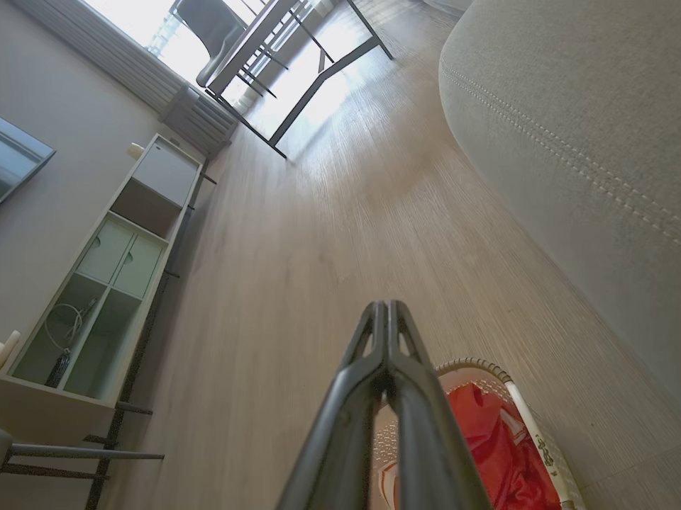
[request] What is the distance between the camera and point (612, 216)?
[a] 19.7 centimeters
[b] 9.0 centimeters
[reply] [a] 19.7 centimeters
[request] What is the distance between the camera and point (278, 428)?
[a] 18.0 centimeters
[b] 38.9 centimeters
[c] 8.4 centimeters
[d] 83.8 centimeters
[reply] [d] 83.8 centimeters
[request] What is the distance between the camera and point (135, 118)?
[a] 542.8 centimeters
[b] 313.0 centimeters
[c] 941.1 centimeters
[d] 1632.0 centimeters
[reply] [b] 313.0 centimeters
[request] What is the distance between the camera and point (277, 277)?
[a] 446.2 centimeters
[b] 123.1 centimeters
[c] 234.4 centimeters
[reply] [b] 123.1 centimeters
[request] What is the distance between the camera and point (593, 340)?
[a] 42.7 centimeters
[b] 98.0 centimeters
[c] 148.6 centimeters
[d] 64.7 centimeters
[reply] [a] 42.7 centimeters
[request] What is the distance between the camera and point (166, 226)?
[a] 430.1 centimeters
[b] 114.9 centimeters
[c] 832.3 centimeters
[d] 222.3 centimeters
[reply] [d] 222.3 centimeters
